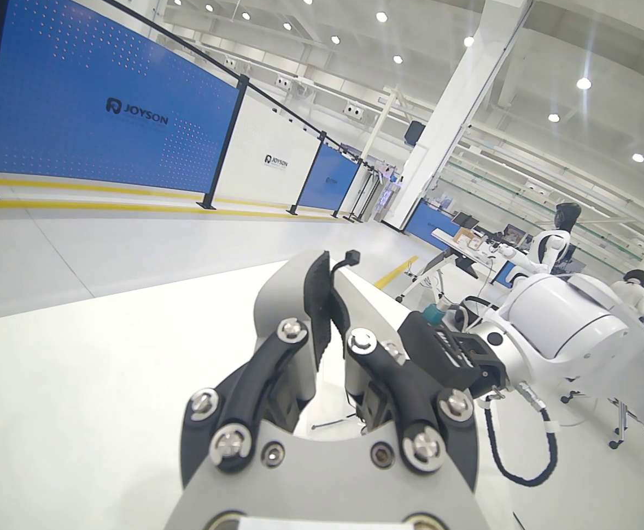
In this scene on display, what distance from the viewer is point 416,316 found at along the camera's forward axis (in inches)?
8.74

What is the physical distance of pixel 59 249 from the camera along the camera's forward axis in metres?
1.237

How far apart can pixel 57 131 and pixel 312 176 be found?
2.512 m

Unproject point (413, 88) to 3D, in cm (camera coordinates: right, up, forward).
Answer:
(175.0, 341.9, 498.7)

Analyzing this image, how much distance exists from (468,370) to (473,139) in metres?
6.383

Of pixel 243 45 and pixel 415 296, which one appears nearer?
pixel 415 296

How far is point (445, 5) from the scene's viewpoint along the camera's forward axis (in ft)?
11.736

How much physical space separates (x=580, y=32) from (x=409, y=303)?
14.112 feet

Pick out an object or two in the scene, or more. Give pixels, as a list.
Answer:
- thin black plastic zip tie (349, 256)

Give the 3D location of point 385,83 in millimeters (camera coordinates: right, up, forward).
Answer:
(1258, 3628, 5156)

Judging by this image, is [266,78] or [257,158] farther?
[266,78]

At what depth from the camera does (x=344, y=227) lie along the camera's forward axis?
4.274 meters

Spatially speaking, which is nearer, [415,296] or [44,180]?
[44,180]

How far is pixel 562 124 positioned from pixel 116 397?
654.3cm

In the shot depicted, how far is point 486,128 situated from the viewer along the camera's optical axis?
4963 millimetres

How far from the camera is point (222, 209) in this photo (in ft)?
8.431

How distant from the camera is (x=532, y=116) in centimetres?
443.5

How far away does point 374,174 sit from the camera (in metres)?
4.888
